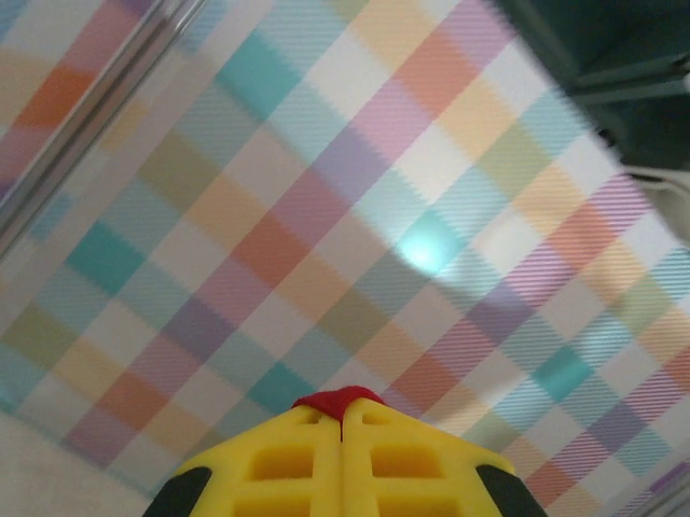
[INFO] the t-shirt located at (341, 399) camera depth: 0.09 meters.
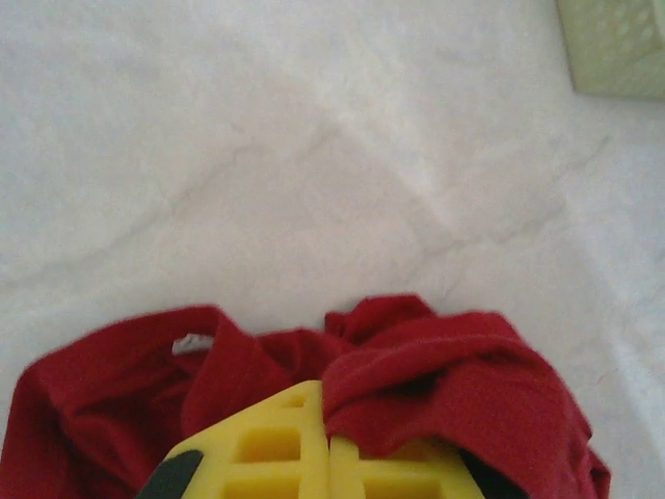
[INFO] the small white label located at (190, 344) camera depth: 0.21 meters.
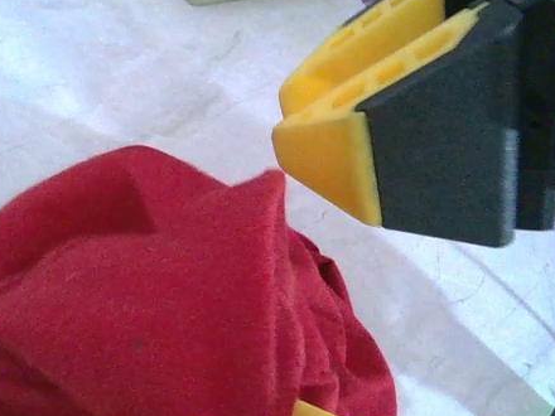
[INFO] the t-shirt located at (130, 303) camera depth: 0.07 meters.
